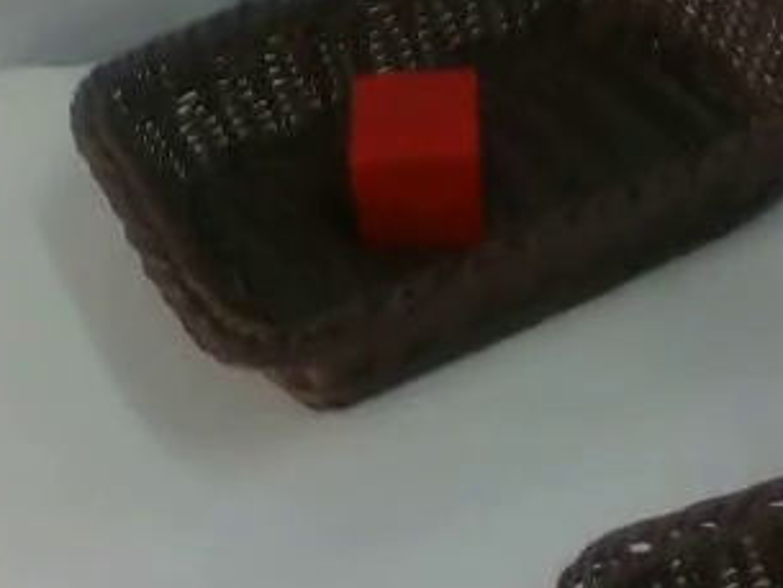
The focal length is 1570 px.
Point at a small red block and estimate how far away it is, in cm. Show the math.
Position in the image: (414, 134)
Edge pixels: (410, 72), (419, 244)
Apparent size = sqrt((419 - 410)**2 + (244 - 72)**2) = 172 px
Real size ~ 6.7 cm
Depth = focal length * real size / apparent size = 1570 * 6.7 / 172 = 61.2 cm
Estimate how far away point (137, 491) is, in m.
0.59
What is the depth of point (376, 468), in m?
0.58
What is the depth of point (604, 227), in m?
0.56
